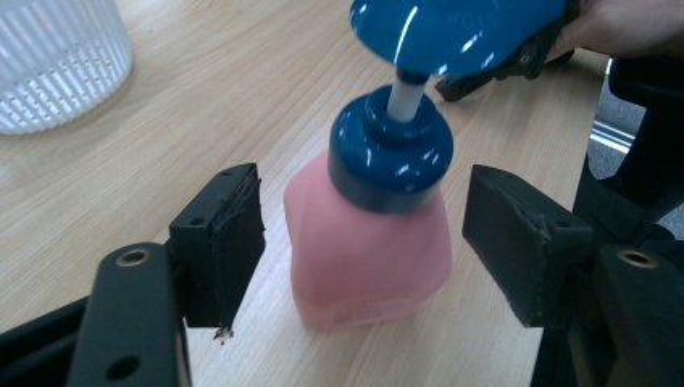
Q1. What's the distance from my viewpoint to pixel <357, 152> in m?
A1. Approximately 0.102 m.

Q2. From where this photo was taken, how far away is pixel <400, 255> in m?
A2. Approximately 0.127 m.

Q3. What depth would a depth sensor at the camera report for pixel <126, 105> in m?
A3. Approximately 0.272 m.

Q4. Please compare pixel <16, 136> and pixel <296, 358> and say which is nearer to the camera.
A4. Pixel <296, 358>.

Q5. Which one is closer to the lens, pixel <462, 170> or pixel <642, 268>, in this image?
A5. Pixel <642, 268>.

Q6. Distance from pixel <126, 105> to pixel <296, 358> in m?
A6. Approximately 0.230 m.

